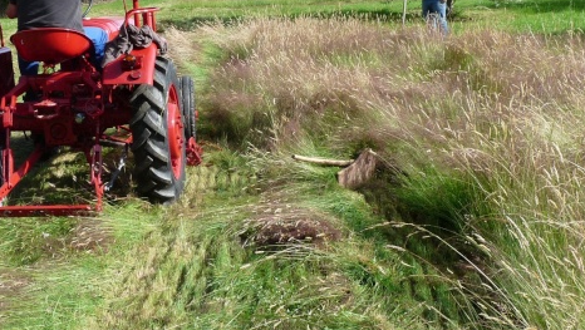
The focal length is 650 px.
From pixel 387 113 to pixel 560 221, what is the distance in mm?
2090

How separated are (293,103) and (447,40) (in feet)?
7.17

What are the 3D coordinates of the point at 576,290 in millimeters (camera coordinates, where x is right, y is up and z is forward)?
(1015, -447, 2483)

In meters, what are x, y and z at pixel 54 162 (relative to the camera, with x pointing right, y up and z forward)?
(-1.98, 0.02, 5.31)

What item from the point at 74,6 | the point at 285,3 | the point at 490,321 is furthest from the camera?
the point at 285,3

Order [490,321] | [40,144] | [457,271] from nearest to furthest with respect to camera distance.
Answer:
[490,321]
[457,271]
[40,144]

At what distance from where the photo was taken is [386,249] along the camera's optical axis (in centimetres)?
339

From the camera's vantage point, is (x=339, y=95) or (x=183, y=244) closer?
(x=183, y=244)

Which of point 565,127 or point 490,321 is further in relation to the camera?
point 565,127

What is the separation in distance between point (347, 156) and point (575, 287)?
2.57m

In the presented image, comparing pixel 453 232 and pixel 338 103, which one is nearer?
pixel 453 232

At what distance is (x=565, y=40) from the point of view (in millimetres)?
7010

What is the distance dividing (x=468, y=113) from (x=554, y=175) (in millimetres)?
1358

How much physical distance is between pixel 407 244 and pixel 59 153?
10.9ft

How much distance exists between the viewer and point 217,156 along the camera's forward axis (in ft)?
18.2

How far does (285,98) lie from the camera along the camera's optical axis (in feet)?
19.2

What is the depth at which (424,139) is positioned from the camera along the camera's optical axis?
13.6 feet

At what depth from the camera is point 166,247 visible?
366 centimetres

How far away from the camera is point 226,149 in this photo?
571cm

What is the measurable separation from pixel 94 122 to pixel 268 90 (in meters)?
2.21

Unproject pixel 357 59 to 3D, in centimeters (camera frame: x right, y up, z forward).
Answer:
(68, 113, 703)

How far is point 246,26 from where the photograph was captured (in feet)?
32.3

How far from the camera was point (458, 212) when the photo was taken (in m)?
3.58
